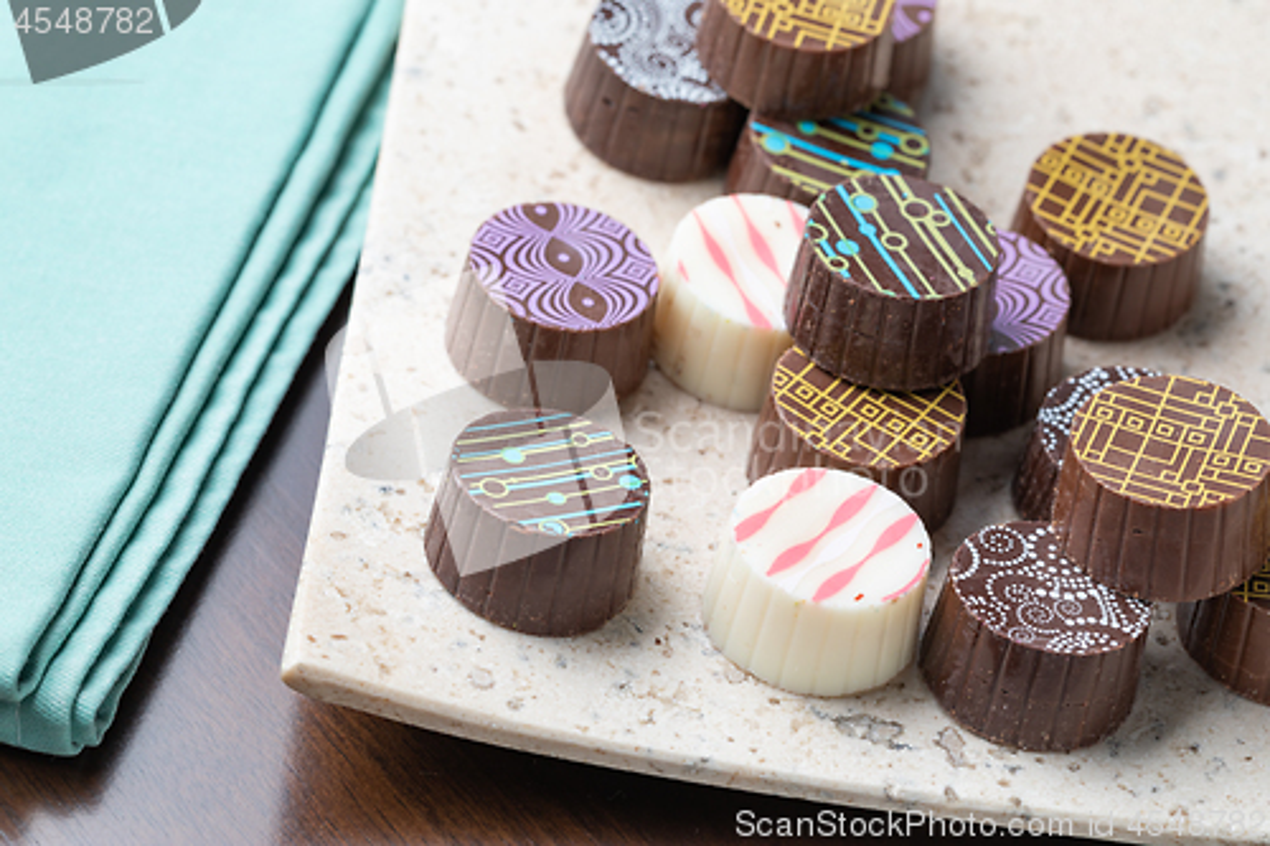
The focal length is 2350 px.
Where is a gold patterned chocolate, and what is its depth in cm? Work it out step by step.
Pixel: (1118, 199)
Edge pixels: (1029, 179), (1207, 219)
Size in the image = √((1207 - 1029)² + (219 - 179)²) = 182 px
True size ≈ 2.8 cm
Distance from the camera = focal length × true size / size in the image = 2350 × 2.8 / 182 = 36.2 cm
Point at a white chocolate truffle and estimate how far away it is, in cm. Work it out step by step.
Pixel: (819, 583)
Edge pixels: (783, 687), (857, 476)
Size in the image = √((857 - 783)² + (687 - 476)²) = 224 px
True size ≈ 2.9 cm
Distance from the camera = focal length × true size / size in the image = 2350 × 2.9 / 224 = 30.4 cm
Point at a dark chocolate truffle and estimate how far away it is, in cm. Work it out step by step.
Pixel: (1032, 644)
Edge pixels: (953, 557), (1113, 730)
Size in the image = √((1113 - 953)² + (730 - 557)²) = 236 px
True size ≈ 3.1 cm
Distance from the camera = focal length × true size / size in the image = 2350 × 3.1 / 236 = 30.9 cm
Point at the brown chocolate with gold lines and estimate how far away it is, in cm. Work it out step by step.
Pixel: (862, 433)
Edge pixels: (763, 407), (958, 461)
Size in the image = √((958 - 763)² + (461 - 407)²) = 202 px
True size ≈ 2.8 cm
Distance from the camera = focal length × true size / size in the image = 2350 × 2.8 / 202 = 32.6 cm
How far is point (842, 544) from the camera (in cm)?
30.9
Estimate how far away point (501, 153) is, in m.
0.374
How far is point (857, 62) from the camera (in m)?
0.359
